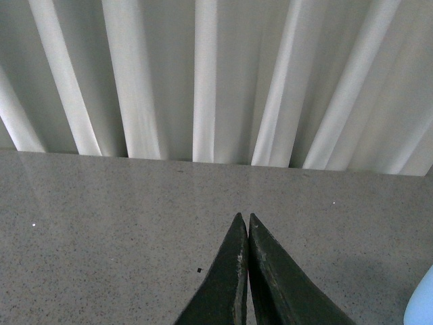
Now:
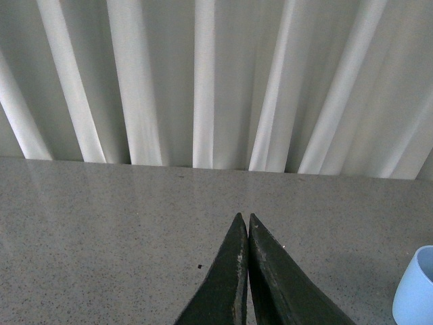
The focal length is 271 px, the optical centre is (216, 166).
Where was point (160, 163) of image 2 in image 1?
[158, 156]
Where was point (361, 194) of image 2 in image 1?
[369, 192]
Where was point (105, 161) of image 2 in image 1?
[100, 153]
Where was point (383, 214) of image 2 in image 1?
[392, 214]
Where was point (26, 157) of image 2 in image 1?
[18, 149]
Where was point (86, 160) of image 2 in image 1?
[80, 153]
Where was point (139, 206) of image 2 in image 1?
[136, 204]
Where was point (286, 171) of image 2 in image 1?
[290, 166]
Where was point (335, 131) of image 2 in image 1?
[344, 125]
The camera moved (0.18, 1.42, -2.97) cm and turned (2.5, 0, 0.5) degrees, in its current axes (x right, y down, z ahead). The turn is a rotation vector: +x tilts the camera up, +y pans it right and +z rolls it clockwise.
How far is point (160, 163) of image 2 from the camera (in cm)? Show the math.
In image 1: (158, 156)
Lens distortion: small
Without the rotation = (158, 156) rotated by (-2.5, 0, -0.5) degrees = (158, 168)
Disparity in y = 168 - 163 = 5 px, too small to triangulate
Estimated depth ≈ 64.4 cm
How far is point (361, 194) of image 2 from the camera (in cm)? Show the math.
In image 1: (369, 192)
Lens distortion: small
Without the rotation = (369, 192) rotated by (-2.5, 0, -0.5) degrees = (370, 203)
Disparity in x = 370 - 361 = 9 px, too small to triangulate
Estimated depth ≈ 57.8 cm
